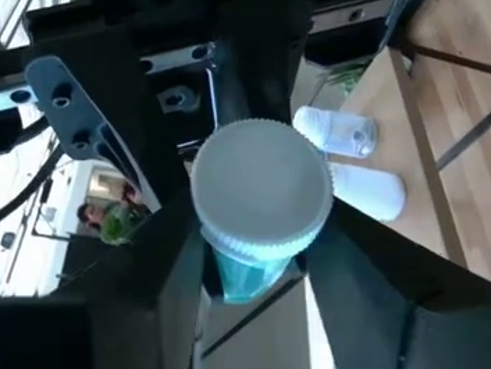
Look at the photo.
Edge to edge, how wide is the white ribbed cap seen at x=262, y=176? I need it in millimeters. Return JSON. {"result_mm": 27}
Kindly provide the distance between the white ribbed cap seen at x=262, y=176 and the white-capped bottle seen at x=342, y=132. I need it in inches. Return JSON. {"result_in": 11.2}
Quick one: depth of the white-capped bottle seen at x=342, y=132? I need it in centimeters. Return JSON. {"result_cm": 35.9}
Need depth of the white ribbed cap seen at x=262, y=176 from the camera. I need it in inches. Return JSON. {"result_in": 3.5}
